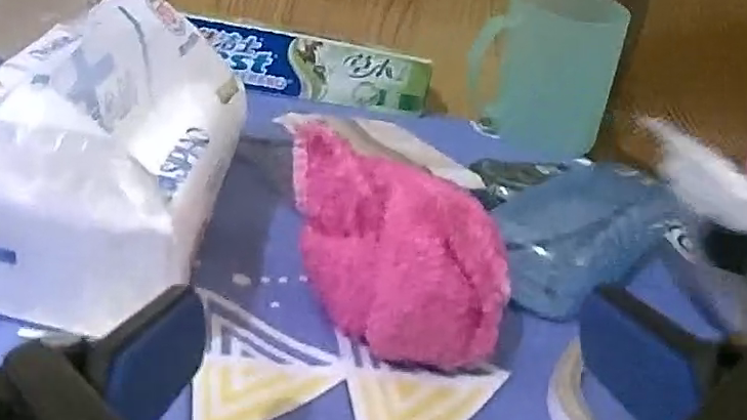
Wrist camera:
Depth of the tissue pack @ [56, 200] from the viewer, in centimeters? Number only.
18.1
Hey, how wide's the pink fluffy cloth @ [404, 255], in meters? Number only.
0.068
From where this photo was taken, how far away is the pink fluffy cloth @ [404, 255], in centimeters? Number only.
22.3
